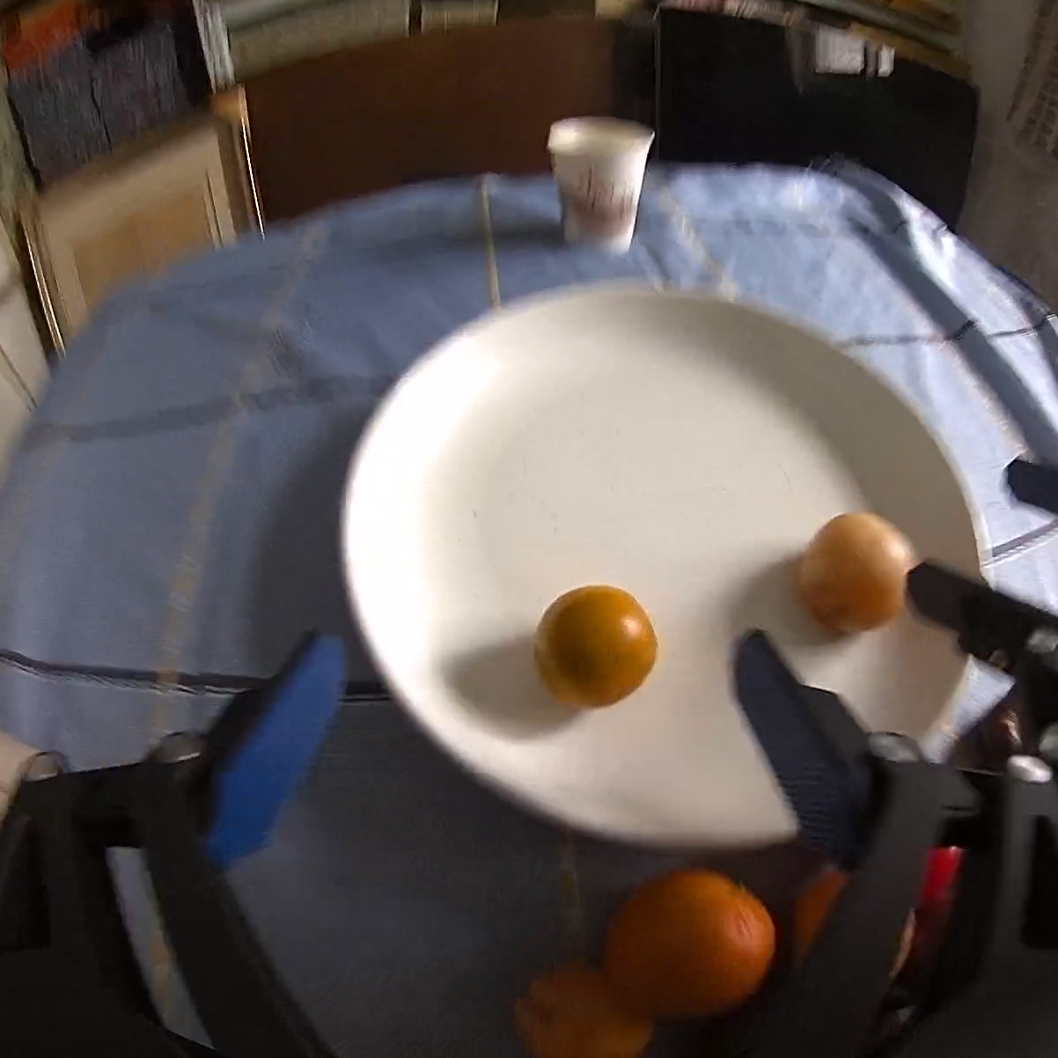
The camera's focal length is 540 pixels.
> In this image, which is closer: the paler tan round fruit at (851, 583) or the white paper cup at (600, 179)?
paler tan round fruit
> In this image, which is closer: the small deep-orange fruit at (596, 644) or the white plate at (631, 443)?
small deep-orange fruit
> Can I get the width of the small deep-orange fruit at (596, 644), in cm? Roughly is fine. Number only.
4
